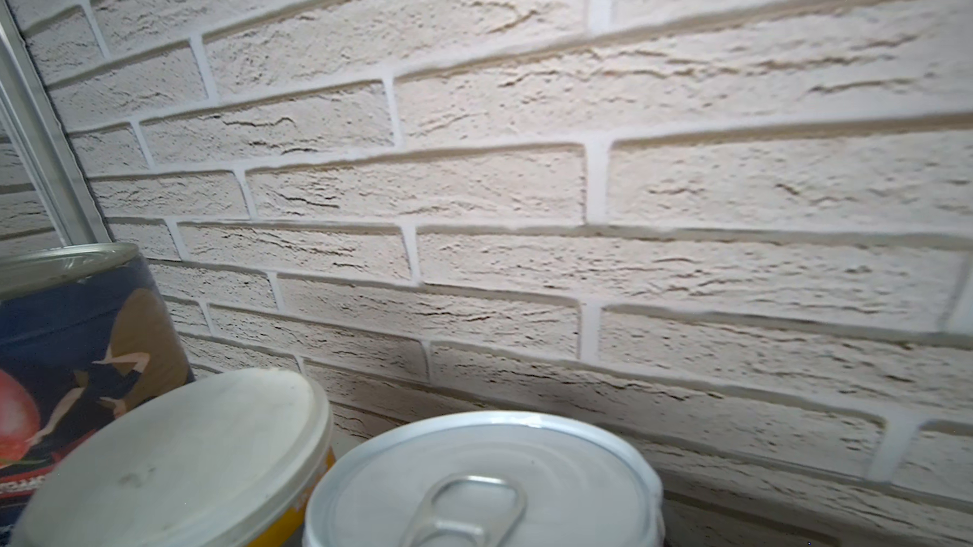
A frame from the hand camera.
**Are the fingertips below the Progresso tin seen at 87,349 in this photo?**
Yes.

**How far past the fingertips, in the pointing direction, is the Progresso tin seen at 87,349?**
About 4.7 cm.

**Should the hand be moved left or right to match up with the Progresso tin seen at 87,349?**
Left.

